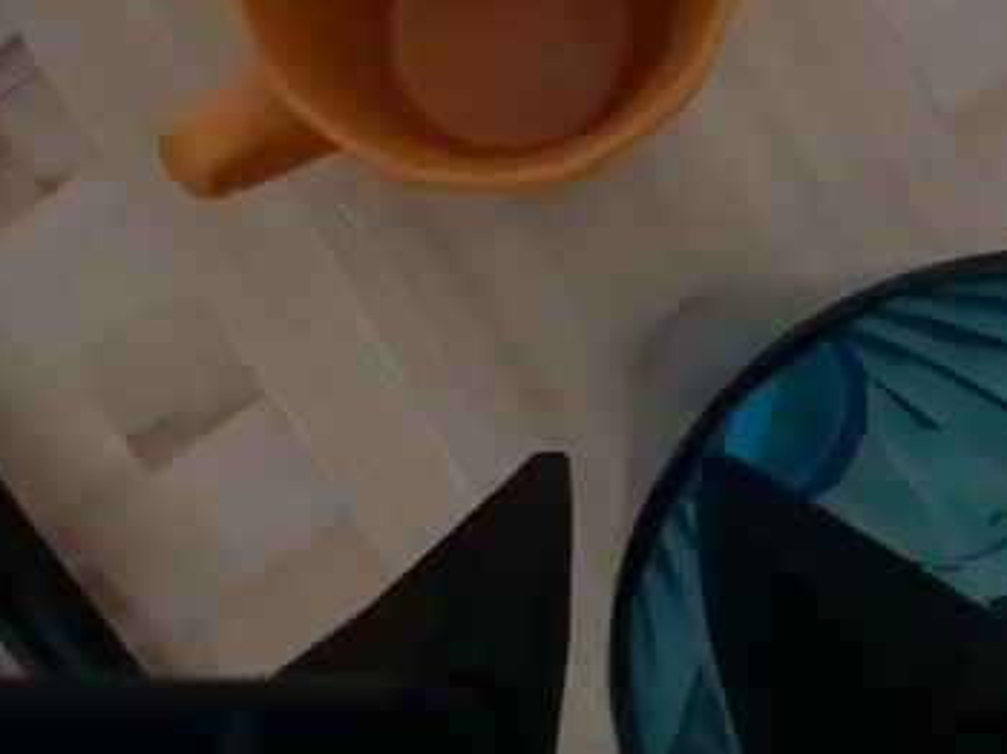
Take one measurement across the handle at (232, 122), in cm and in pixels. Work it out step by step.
True size ≈ 2.0 cm
Edges: (216, 89), (263, 182)
Size in pixels = √((263 - 216)² + (182 - 89)²) = 104 px
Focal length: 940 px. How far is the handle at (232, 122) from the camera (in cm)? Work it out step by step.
Depth = focal length × true size / size in pixels = 940 × 2.0 / 104 = 18.1 cm
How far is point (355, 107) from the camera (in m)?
0.177
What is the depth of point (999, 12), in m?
0.293
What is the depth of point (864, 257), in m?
0.260
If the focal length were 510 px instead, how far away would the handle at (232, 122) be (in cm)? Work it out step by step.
Depth = focal length × true size / size in pixels = 510 × 2.0 / 104 = 9.8 cm
